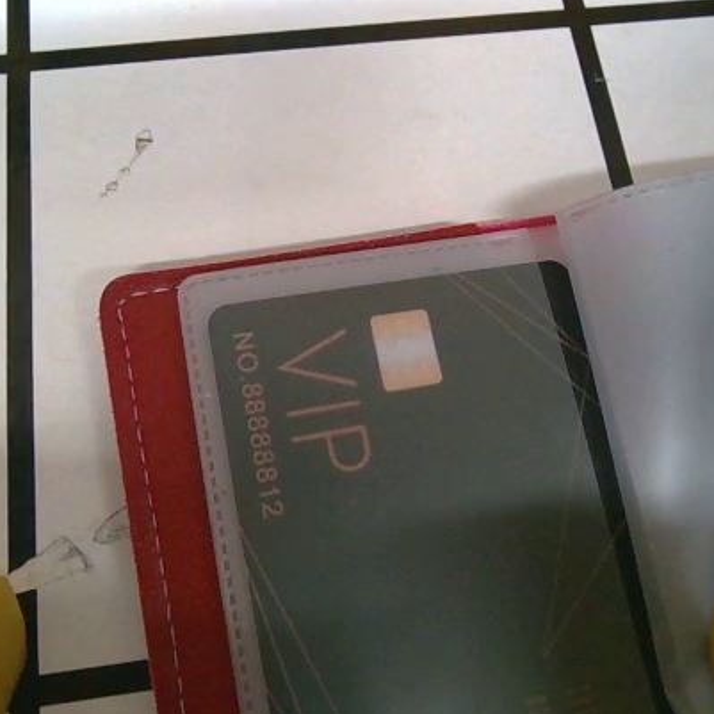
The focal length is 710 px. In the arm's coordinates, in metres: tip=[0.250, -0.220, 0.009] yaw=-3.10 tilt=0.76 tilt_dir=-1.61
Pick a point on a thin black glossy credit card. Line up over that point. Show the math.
Thin black glossy credit card: pixel (447, 629)
Where the gripper would land: (365, 614)
Gap right in the picture ≈ 0.010 m
Gap up in the picture ≈ -0.002 m
Picture right, in the arm's axes = (cos(yaw), sin(yaw)) = (cos(-3.10), sin(-3.10)) = (-0.999, -0.042)
Picture up, in the arm's axes = (-sin(yaw), cos(yaw)) = (0.042, -0.999)
Move = gap right * picture right + gap up * picture up = 0.010 * (-0.999, -0.042) + (-0.002) * (0.042, -0.999) = (-0.010, 0.002) m
New position = tip + move = (0.250, -0.220) + (-0.010, 0.002) = (0.240, -0.218) m
Distance to move = sqrt((-0.010)^2 + 0.002^2) = 0.010 m
Lined up before moving (within 0.02 m)? 0.010 < 0.02, so yes
